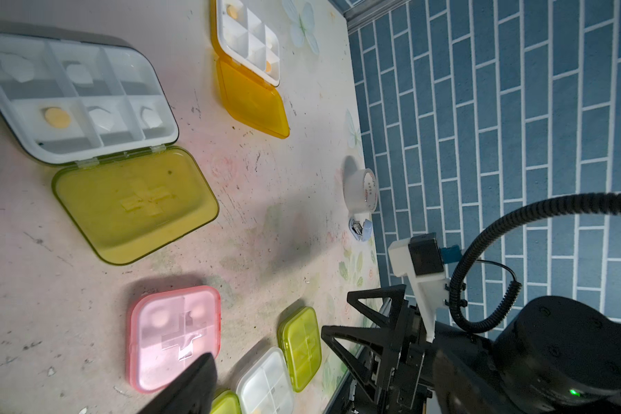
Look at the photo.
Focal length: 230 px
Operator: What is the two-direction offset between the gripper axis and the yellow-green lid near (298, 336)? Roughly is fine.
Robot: Move the gripper 4cm left and 19cm down.
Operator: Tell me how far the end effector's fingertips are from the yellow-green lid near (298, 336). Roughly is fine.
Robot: Around 26cm to the yellow-green lid near (298, 336).
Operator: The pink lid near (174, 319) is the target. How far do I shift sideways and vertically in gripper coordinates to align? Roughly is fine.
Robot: You'd move 13cm left and 7cm down.
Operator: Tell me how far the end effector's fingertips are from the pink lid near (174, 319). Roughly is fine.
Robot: Around 16cm to the pink lid near (174, 319).
